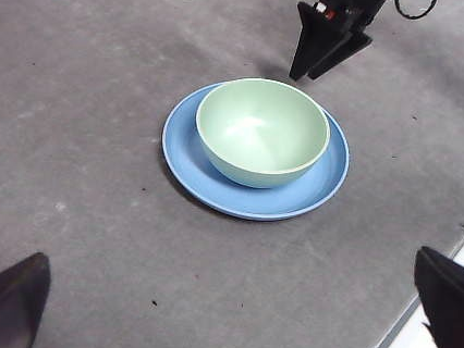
In 3D, how far are the fingertips from the green bowl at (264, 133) (mm)? Number only.
440

Teleop check — nudging the hand 200 millimeters forward, would it still be short of the blue plate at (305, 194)?
yes

Find the left/right offset of the blue plate relative to the tips of the gripper. (Unit: mm)
right: 71

